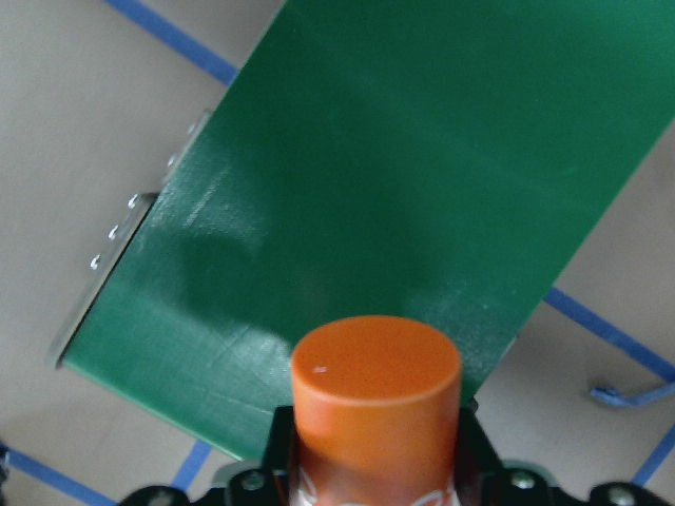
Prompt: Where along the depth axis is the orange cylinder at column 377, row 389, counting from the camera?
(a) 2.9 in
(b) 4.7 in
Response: (b) 4.7 in

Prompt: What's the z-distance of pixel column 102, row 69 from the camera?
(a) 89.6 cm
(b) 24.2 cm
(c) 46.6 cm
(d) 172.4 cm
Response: (b) 24.2 cm

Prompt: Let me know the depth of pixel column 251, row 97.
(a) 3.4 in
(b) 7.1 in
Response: (b) 7.1 in

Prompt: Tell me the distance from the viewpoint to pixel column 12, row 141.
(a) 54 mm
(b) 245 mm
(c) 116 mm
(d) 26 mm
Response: (b) 245 mm

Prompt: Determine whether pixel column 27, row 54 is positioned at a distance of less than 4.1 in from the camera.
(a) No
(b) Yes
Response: (a) No

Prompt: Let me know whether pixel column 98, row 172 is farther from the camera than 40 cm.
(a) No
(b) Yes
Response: (a) No

